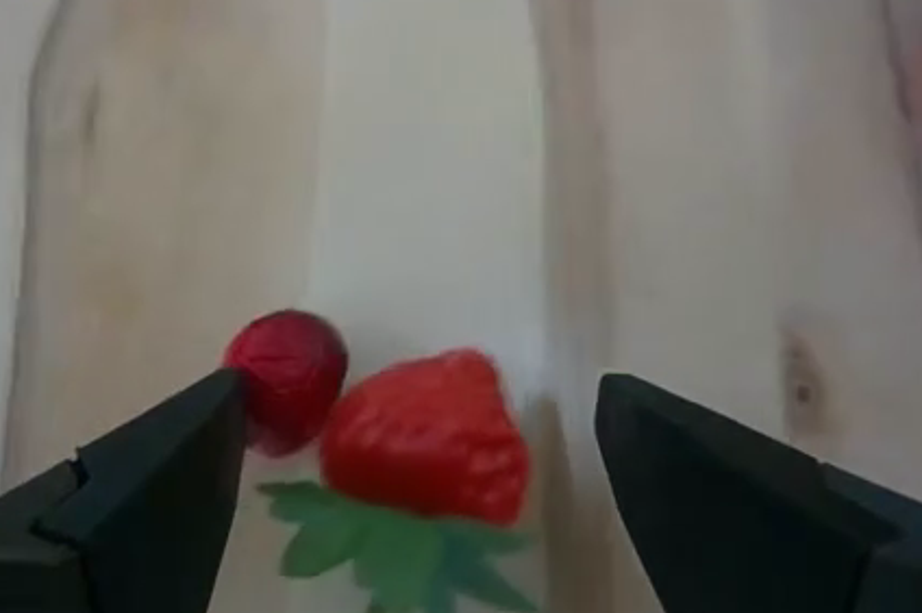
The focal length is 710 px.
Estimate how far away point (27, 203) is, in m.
0.133
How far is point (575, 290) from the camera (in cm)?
13.1
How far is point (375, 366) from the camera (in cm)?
12.7
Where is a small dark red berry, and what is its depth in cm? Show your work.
Position in the image: (285, 377)
Edge pixels: (270, 315), (313, 438)
Size in the image = sqrt((313 - 270)^2 + (438 - 315)^2) = 130 px
Actual size ≈ 2.0 cm
Distance = focal length * actual size / size in the image = 710 * 2.0 / 130 = 10.9 cm
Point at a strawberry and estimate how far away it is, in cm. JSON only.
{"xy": [425, 435], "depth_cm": 9.8}
